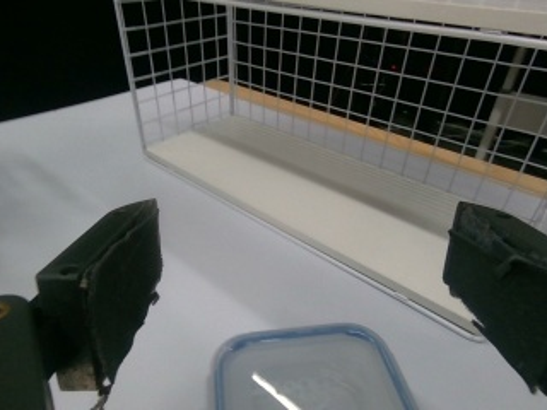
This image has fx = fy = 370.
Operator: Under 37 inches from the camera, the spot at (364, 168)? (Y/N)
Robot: Y
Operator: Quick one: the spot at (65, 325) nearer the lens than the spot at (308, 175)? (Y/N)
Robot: Y
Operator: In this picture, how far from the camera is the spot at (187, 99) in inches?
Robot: 24.7 inches
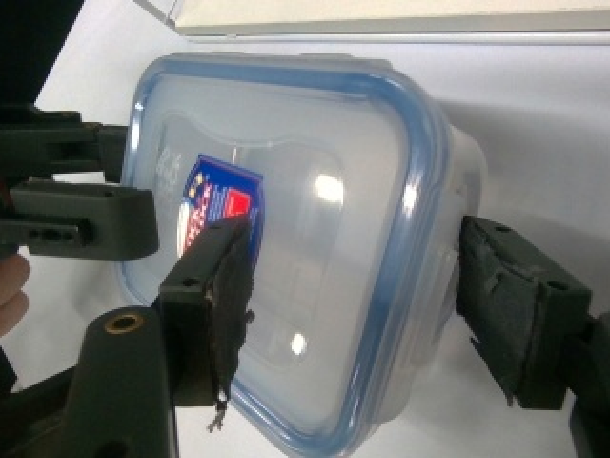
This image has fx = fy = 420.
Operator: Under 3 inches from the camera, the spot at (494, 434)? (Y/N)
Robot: N
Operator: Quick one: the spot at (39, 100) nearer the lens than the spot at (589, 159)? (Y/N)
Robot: N
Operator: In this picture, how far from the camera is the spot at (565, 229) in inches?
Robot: 4.7 inches
